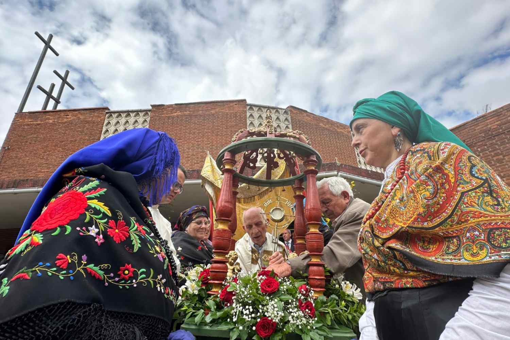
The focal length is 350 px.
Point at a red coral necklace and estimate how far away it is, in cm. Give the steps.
Position in the image: (394, 184)
Endpoints: (364, 223), (408, 150)
Apparent size = sqrt((408 - 364)**2 + (223 - 150)**2) = 85 px
Actual size ~ 27.3 cm
Depth = focal length * actual size / apparent size = 350 * 27.3 / 85 = 112.4 cm
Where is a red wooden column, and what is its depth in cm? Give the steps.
Position in the image: (222, 225)
Endpoints: (216, 293), (229, 153)
Apparent size = sqrt((229 - 216)**2 + (293 - 153)**2) = 141 px
Actual size ~ 68.6 cm
Depth = focal length * actual size / apparent size = 350 * 68.6 / 141 = 170.3 cm
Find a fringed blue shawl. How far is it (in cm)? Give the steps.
Position in the image: (120, 157)
Endpoints: (31, 206), (177, 149)
Apparent size = sqrt((177 - 31)**2 + (206 - 149)**2) = 157 px
Actual size ~ 53.6 cm
Depth = focal length * actual size / apparent size = 350 * 53.6 / 157 = 119.5 cm
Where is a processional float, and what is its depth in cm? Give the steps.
Position in the image: (276, 211)
Endpoints: (267, 112), (316, 295)
Apparent size = sqrt((316 - 267)**2 + (295 - 112)**2) = 189 px
Actual size ~ 99.7 cm
Depth = focal length * actual size / apparent size = 350 * 99.7 / 189 = 184.6 cm
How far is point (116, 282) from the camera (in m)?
0.898
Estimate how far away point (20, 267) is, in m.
0.811
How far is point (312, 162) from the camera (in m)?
1.827
